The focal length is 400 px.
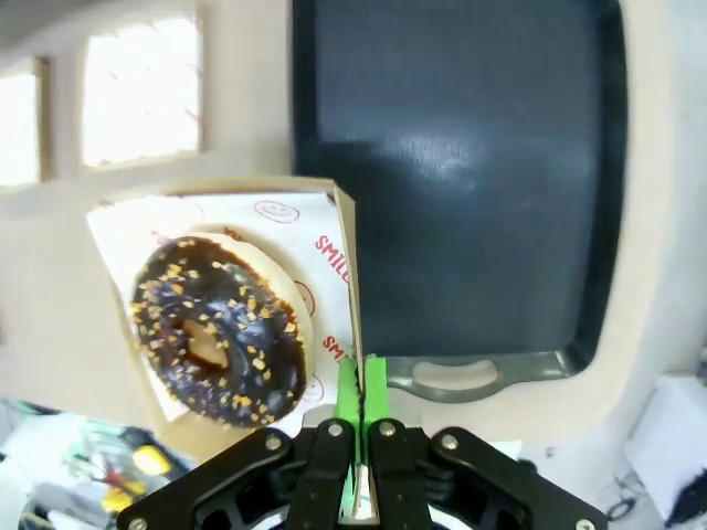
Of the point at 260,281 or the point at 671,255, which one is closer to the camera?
the point at 260,281

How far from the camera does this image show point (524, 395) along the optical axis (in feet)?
1.310

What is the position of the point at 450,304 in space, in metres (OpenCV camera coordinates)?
(0.087, 0.027, 0.359)

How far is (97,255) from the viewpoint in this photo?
367 millimetres

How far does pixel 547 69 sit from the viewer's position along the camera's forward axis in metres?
0.284

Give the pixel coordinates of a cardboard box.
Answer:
[210,188]

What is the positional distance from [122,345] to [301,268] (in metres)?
0.374

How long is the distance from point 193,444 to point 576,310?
35.5 cm

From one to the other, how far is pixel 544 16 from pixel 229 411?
1.226ft

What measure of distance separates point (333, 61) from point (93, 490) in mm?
906

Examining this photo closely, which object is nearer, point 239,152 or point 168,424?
point 168,424

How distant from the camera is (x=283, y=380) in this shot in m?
0.147

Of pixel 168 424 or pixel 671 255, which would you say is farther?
pixel 671 255

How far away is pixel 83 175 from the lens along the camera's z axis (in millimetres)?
338

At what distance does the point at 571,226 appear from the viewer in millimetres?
330

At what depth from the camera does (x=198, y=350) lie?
0.156m

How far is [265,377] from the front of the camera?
0.147m

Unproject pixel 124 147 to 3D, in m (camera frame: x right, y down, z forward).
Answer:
(-0.220, -0.122, 0.325)
